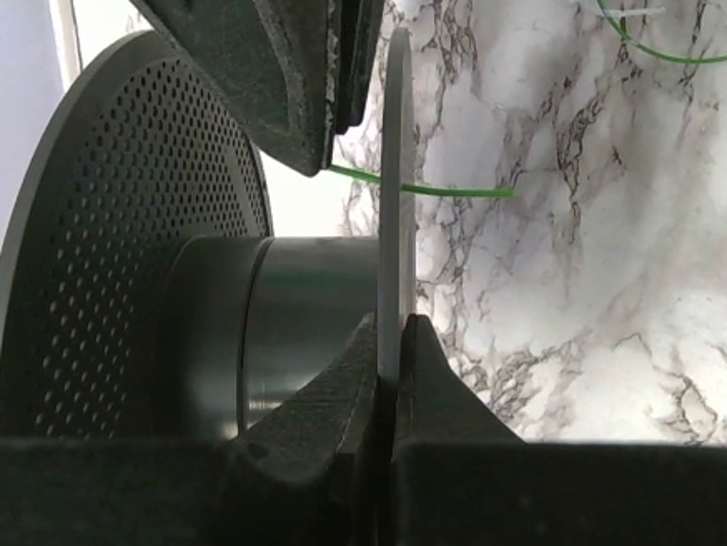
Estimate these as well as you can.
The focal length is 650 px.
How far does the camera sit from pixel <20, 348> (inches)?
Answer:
about 4.6 inches
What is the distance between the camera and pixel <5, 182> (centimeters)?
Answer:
about 57.1 centimeters
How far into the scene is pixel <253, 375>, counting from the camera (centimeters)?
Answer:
about 16.9 centimeters
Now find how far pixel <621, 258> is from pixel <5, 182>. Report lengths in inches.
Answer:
about 20.1 inches
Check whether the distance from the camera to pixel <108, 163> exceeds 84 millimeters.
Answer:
yes
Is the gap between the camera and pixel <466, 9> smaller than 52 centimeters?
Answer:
yes
